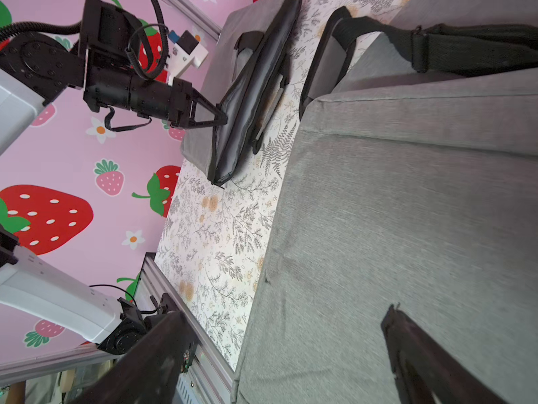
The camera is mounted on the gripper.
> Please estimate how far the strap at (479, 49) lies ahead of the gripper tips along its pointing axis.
15.9 centimetres or so.
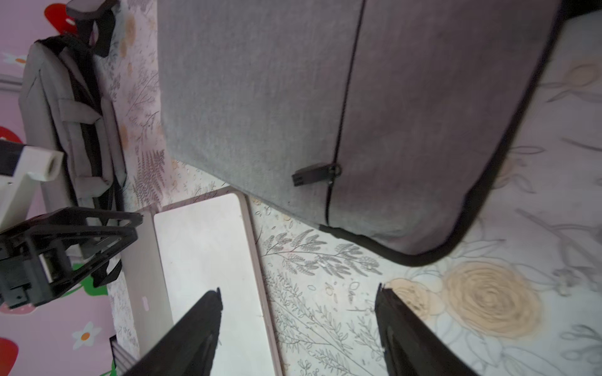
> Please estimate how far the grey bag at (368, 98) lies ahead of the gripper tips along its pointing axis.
4.8 centimetres or so.
